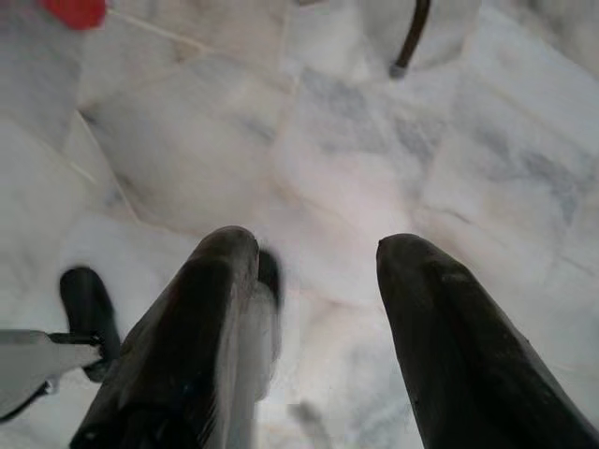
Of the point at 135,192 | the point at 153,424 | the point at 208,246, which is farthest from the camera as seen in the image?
the point at 135,192

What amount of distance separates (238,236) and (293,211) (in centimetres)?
55.2

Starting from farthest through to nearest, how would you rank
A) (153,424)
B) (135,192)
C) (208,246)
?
(135,192), (208,246), (153,424)

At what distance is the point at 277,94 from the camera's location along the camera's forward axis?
644 millimetres

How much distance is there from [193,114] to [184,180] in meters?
0.11

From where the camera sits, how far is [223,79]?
63.9 centimetres

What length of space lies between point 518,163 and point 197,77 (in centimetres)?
58.5

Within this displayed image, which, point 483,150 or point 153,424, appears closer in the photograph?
point 153,424

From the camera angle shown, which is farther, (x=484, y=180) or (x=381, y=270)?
(x=484, y=180)

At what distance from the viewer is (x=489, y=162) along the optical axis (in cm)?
66.7

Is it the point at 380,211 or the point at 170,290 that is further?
the point at 380,211

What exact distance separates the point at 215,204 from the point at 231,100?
179mm

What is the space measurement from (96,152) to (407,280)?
0.67 metres

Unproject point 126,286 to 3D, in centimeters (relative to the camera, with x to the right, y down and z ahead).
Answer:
(-28.7, 11.5, 64.3)

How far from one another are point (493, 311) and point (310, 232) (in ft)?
1.94

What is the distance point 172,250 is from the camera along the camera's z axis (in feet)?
2.12

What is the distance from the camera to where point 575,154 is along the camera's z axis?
2.213 feet

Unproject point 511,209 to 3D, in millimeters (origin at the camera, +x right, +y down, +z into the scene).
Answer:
(394, -19, 674)

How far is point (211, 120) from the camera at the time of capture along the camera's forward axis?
0.64 meters

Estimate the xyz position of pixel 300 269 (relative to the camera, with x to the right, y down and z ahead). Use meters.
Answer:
(0.011, 0.088, 0.655)

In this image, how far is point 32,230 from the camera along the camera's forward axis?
2.075ft

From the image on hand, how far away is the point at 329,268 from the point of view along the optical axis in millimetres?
658

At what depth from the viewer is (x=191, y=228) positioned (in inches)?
25.40
